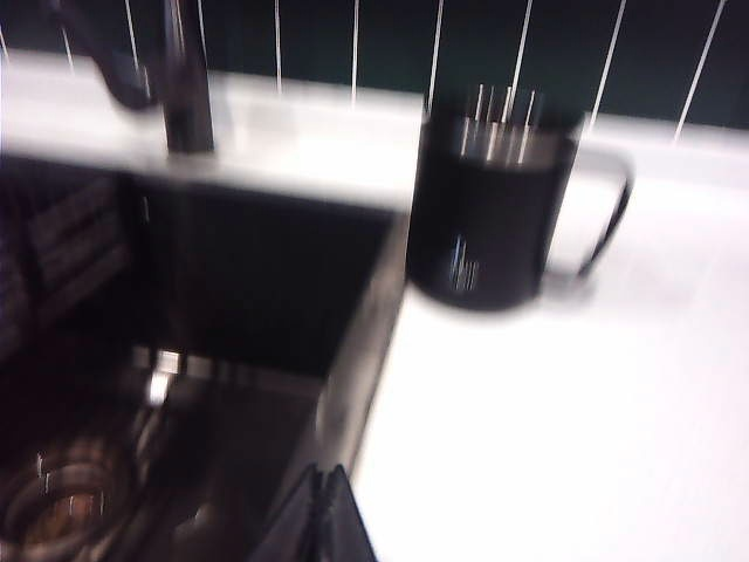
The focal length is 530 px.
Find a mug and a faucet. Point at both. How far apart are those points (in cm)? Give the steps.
Mug: at (497, 155), depth ≈ 25.8 cm
Faucet: at (172, 81), depth ≈ 44.5 cm
Offset across the image ≈ 25.3 cm
Depth offset = 44.5 − 25.8 = 18.7 cm
Straight-line distance = √(offset across the image² + depth offset²) = √(25.3² + 18.7²) = 31.5 cm
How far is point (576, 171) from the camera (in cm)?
51.8
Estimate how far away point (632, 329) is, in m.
0.308
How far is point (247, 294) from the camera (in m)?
0.490
